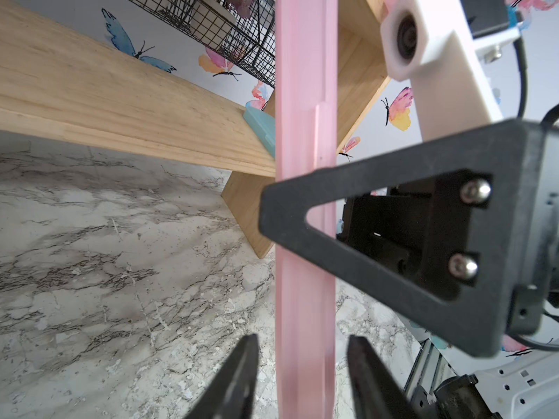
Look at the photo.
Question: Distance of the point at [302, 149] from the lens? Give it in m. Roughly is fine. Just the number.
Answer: 0.08

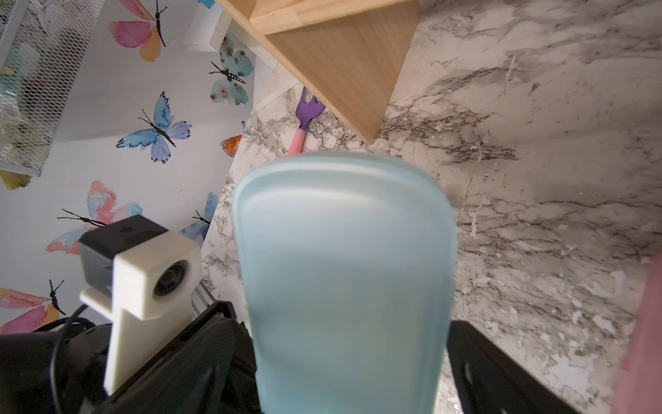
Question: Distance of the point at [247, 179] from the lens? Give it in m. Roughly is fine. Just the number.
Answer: 0.08

